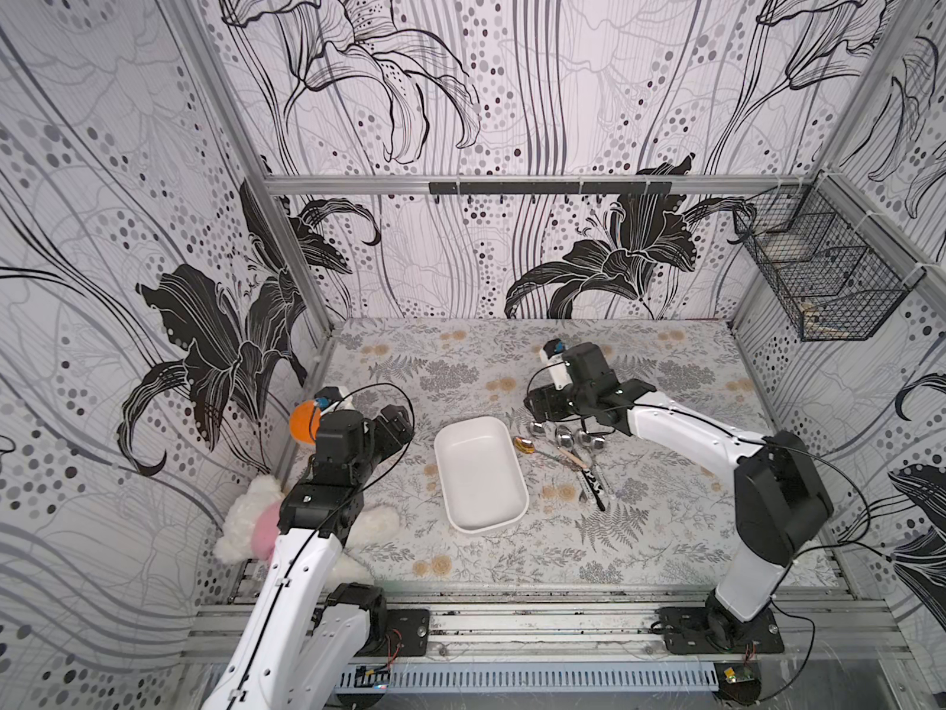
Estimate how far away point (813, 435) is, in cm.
96.9
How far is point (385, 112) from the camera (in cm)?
84.1
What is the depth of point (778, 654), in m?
0.725
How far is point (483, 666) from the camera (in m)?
0.722
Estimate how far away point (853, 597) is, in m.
0.813
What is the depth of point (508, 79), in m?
0.803
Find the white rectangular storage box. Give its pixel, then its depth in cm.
(482, 475), 94.0 cm
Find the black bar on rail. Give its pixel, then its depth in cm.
(436, 188), 92.4 cm
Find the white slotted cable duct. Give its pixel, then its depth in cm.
(627, 674), 71.6 cm
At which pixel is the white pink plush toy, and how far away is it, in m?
(255, 520), 0.778 m
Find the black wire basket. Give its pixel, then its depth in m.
(824, 258), 0.911 m
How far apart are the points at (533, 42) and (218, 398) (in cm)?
87.2
